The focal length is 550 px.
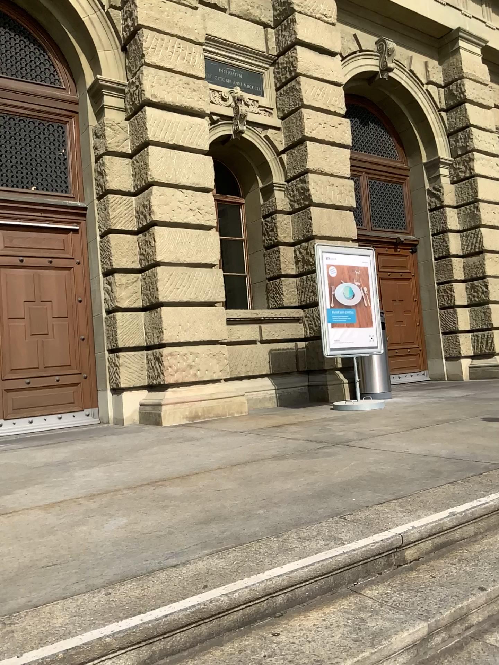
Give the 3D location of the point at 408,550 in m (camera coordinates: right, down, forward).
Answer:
(0.63, 0.89, 2.19)

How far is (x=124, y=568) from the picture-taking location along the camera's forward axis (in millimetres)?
1934

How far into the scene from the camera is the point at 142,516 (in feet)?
8.37

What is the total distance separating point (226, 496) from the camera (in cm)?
283

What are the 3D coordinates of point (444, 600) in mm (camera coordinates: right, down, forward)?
(654, 917, 1848)

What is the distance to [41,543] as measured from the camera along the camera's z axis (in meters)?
2.30

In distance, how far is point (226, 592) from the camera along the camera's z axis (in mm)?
1688

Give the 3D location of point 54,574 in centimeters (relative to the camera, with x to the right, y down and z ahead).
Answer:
(-68, 87, 193)

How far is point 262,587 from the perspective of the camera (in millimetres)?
1741

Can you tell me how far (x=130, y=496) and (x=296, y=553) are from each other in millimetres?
1317

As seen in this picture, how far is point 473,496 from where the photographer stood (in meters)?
2.44

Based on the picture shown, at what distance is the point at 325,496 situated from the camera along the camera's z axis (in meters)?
2.70

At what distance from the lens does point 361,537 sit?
6.81ft

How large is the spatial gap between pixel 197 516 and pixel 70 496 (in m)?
1.03

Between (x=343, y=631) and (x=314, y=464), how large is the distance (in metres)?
1.75
